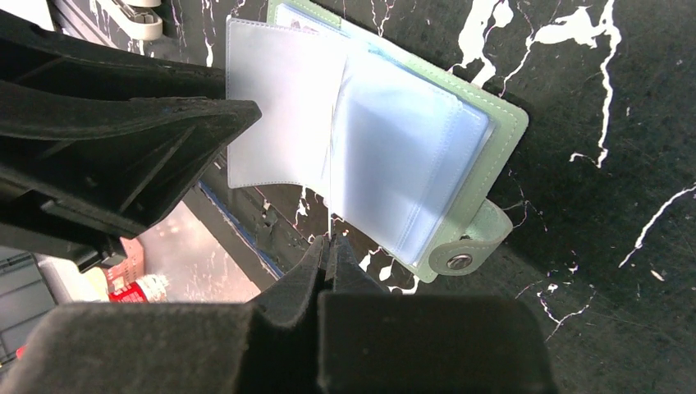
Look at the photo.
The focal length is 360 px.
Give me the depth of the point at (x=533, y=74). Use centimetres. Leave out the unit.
12.8
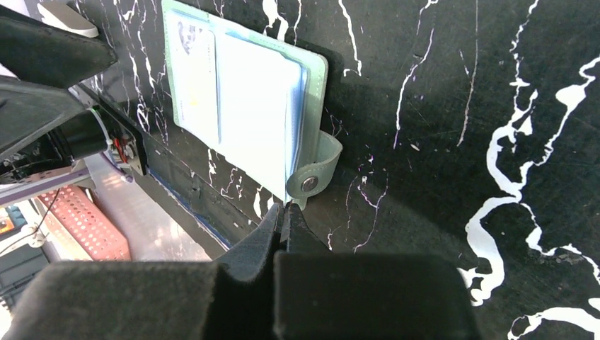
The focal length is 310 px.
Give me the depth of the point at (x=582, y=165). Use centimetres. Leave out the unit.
10.4
